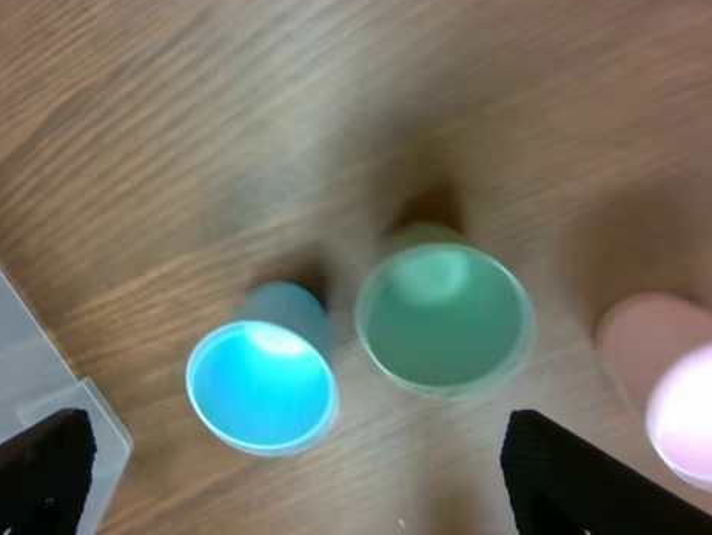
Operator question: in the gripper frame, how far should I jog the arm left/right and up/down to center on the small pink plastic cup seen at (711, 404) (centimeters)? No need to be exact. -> right 21cm, down 10cm
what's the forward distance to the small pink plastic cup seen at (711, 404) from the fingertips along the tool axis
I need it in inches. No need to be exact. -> 5in
